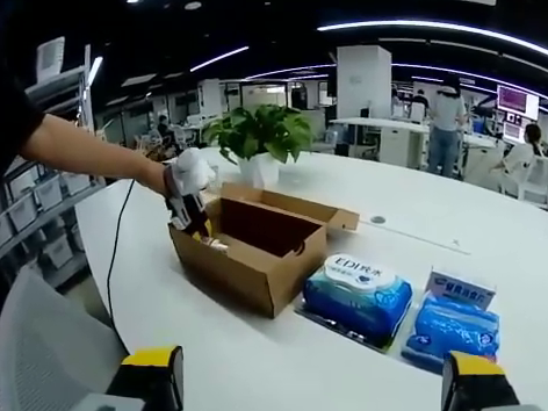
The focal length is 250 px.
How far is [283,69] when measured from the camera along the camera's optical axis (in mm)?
5706

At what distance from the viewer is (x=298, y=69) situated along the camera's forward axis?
564.6cm

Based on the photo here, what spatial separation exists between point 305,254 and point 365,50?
19.262ft

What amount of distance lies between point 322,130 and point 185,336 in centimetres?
390.5

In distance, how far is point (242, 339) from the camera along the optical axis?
0.313 meters

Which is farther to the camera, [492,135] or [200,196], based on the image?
[492,135]

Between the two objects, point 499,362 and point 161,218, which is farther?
point 161,218

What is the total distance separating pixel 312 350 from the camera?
283mm

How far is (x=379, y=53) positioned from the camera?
4435mm

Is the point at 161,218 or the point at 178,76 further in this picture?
the point at 178,76

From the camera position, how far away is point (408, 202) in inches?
26.53

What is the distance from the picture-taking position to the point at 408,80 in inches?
203.34

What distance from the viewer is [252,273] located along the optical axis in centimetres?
32.6

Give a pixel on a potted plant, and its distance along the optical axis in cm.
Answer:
(261, 135), 78.2 cm

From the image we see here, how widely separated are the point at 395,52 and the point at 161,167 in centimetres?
667.2

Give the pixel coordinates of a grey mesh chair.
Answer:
(29, 344)

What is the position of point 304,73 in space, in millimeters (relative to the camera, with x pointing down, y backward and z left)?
(-3472, -5713, -663)

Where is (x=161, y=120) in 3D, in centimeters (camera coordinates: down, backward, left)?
(-236.3, -589.2, 308.1)

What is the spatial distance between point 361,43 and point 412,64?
1.475 metres

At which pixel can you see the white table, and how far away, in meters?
(314, 402), 0.212 meters
